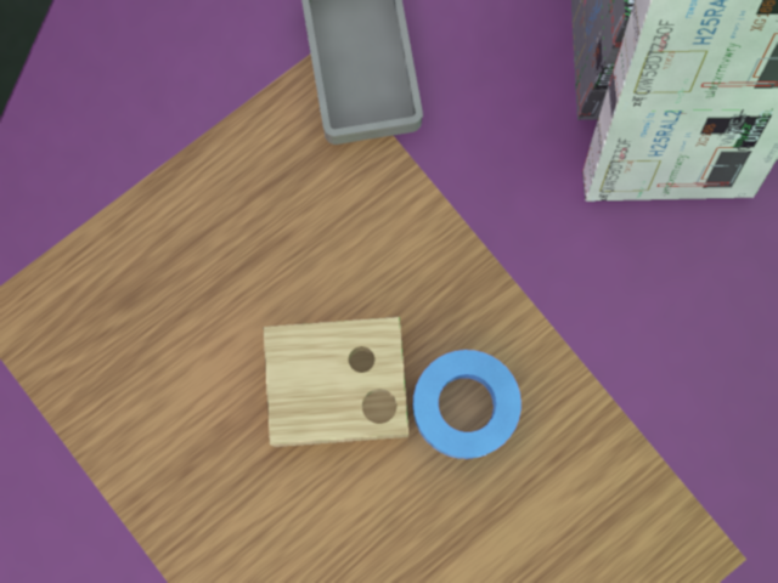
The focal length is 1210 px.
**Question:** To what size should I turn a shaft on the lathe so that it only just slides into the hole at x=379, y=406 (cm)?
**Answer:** 1.9 centimetres

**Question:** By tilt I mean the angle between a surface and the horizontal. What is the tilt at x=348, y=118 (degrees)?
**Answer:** 0 deg

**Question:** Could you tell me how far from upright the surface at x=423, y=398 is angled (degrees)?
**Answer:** 90 deg

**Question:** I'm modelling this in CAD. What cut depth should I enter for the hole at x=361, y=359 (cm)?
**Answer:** 1.9 centimetres

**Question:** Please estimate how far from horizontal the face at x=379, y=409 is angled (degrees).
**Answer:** 0 deg

